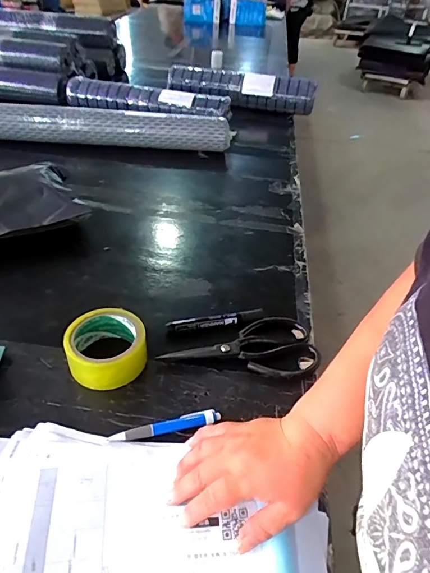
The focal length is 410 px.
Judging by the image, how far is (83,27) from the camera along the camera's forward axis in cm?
157.9

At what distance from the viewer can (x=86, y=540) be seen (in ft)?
1.20

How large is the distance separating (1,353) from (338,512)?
0.47 meters

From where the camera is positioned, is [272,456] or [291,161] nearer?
[272,456]

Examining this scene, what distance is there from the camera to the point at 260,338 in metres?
0.56

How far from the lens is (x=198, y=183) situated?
91.9 centimetres

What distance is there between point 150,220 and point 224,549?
1.931 ft

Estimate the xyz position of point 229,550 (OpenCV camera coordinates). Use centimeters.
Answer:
(1.3, 23.5, 36.0)

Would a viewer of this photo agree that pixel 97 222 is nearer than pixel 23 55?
Yes

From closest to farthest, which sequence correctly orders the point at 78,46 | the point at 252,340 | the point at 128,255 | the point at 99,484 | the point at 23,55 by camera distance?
the point at 99,484, the point at 252,340, the point at 128,255, the point at 23,55, the point at 78,46

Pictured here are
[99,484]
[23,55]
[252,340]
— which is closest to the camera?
[99,484]

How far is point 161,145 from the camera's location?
3.429ft

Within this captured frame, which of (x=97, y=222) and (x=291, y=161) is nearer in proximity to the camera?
(x=97, y=222)

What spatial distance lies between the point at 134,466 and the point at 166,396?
3.77 inches

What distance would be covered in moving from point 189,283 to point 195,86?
0.95m

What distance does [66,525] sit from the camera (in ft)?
1.22

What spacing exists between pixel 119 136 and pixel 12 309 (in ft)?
2.06

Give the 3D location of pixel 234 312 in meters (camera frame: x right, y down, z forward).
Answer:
(0.028, 0.038, 0.595)

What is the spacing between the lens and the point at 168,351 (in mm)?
536

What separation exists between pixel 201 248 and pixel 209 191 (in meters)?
0.21

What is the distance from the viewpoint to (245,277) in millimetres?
672

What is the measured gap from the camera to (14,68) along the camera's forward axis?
1279 mm

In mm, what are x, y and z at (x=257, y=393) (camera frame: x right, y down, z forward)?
(53, 132, 502)
